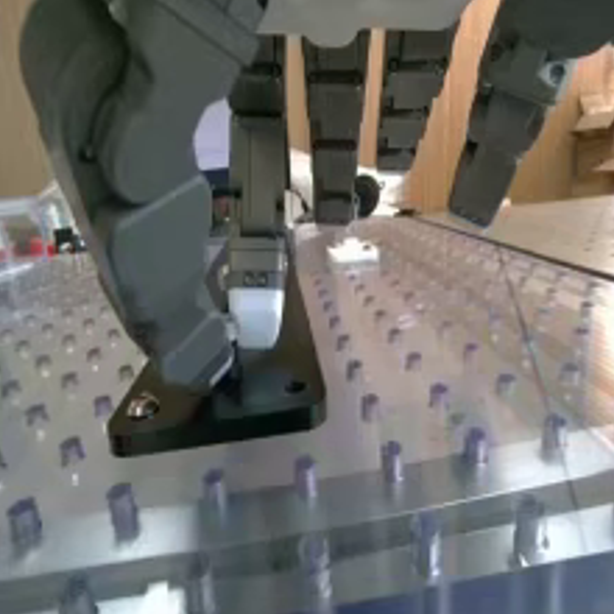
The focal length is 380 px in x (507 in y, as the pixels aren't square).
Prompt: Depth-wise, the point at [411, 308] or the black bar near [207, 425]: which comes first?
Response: The black bar near [207, 425]

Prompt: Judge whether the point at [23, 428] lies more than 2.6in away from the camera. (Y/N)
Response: Y

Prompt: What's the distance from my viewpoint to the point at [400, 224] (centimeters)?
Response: About 48.2cm

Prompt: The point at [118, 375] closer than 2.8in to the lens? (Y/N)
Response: N

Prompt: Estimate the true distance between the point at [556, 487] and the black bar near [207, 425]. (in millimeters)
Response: About 94mm

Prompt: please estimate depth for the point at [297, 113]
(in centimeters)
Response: About 275.7cm

